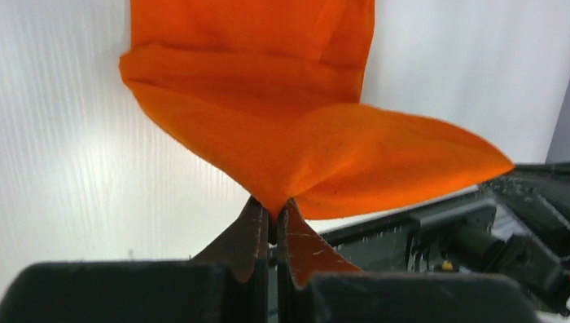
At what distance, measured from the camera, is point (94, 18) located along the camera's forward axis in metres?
0.23

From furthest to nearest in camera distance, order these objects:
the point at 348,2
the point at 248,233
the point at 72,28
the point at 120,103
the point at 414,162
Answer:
1. the point at 348,2
2. the point at 120,103
3. the point at 72,28
4. the point at 414,162
5. the point at 248,233

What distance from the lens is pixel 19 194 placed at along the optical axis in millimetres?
236

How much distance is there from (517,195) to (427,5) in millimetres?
227

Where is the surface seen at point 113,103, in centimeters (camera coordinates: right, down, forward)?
(-12.5, -4.2, 24.9)

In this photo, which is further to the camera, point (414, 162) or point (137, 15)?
point (137, 15)

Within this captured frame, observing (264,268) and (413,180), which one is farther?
(413,180)

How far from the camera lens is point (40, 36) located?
0.21 m

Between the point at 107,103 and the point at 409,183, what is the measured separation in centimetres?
21.0

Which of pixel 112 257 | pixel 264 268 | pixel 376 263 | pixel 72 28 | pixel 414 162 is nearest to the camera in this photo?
pixel 264 268

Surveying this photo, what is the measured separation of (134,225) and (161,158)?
6.1 cm

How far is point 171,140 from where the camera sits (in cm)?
27.9

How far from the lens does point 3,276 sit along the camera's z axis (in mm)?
247

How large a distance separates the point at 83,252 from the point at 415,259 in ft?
1.38

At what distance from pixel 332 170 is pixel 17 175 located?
0.22m

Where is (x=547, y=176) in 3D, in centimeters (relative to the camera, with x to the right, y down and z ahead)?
(17.8, 1.0, 24.3)

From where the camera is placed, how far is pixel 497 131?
526 mm

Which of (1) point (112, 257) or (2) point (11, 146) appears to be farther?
(1) point (112, 257)

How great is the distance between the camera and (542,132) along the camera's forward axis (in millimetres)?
602

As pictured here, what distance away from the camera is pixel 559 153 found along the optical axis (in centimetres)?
65.7

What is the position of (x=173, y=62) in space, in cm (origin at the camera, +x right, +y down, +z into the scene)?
(-8.1, -7.2, 25.0)

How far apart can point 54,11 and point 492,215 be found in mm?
623

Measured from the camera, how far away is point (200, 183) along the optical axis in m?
0.30
